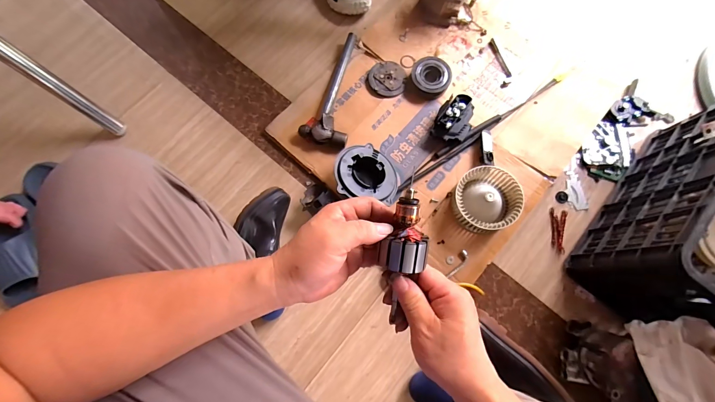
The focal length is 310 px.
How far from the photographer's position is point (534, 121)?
800 millimetres

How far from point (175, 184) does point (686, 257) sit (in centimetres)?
71.6

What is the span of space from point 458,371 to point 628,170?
0.831m

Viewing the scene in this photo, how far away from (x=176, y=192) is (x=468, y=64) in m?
0.817

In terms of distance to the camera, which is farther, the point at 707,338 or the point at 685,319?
the point at 685,319

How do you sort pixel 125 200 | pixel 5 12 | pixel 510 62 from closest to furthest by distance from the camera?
1. pixel 125 200
2. pixel 510 62
3. pixel 5 12

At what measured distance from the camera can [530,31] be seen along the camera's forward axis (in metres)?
0.880

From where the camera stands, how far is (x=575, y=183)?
789 millimetres

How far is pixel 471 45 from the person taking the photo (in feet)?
2.877

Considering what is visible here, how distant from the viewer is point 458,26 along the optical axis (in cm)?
89.4

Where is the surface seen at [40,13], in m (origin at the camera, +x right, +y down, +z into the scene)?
(-1.027, -0.606, 1.002)

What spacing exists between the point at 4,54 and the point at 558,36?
4.419 feet

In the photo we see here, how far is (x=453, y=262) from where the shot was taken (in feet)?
2.364

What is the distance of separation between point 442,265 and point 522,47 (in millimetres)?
654

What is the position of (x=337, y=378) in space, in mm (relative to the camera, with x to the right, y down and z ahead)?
(-43, 387, 677)

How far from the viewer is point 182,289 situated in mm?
261

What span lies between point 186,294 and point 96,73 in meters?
0.919

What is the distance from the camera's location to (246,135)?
2.725ft

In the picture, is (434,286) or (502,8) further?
(502,8)

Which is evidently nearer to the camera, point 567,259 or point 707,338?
point 707,338

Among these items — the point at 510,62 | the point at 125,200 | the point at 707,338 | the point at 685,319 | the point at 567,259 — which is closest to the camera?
the point at 125,200

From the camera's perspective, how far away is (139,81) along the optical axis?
2.854 feet

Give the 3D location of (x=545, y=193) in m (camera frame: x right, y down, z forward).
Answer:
(0.470, -0.019, 0.777)
